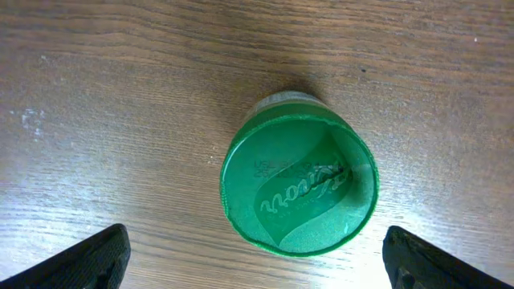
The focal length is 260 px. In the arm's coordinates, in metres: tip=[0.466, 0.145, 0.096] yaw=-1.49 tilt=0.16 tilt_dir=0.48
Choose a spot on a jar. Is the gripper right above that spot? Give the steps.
Jar: at (299, 186)
Spot straight below the gripper: (257, 211)
Gap right in the image ≈ 0.018 m
Gap up in the image ≈ 0.012 m
Image right, in the arm's axes = (cos(yaw), sin(yaw)) = (cos(-1.49), sin(-1.49)) = (0.081, -0.997)
Image up, in the arm's axes = (-sin(yaw), cos(yaw)) = (0.997, 0.081)
Move = gap right × image right + gap up × image up = 0.018 × (0.081, -0.997) + 0.012 × (0.997, 0.081) = (0.013, -0.017) m
Target = tip + move = (0.466, 0.145) + (0.013, -0.017) = (0.479, 0.128) m
Length of the move = √(0.013² + (-0.017)²) = 0.021 m
Lined up (within 0.02 m)? 0.021 ≥ 0.02, so no
